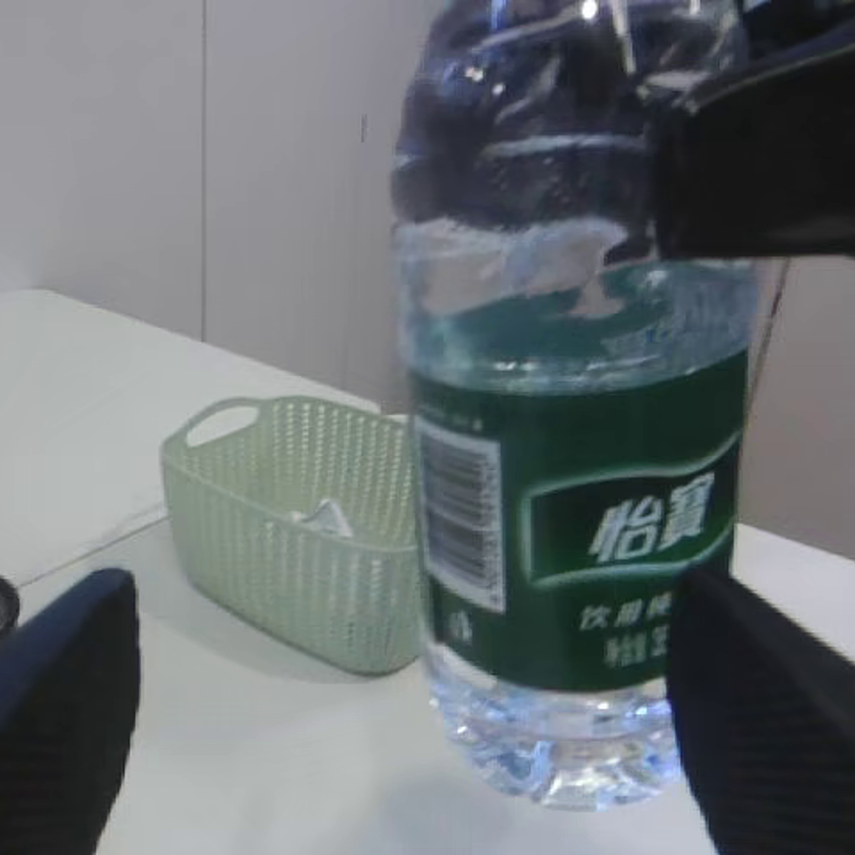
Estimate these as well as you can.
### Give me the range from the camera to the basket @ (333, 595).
about 48.1 cm

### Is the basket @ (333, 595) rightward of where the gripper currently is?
nope

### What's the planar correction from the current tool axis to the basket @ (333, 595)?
left by 3.4 cm; down by 20.1 cm

